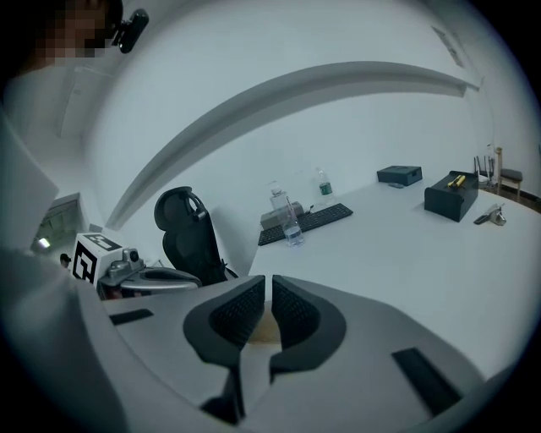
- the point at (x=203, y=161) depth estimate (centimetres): 74
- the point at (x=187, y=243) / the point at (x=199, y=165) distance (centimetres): 55
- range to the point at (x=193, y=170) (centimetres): 77
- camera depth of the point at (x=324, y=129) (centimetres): 62
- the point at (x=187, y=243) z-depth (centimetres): 46
